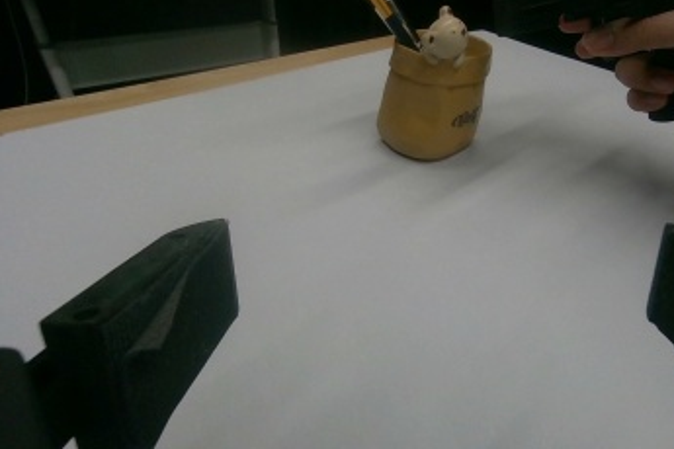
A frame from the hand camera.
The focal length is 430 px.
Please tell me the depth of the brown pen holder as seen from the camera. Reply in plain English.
Somewhere near 11.9 inches.

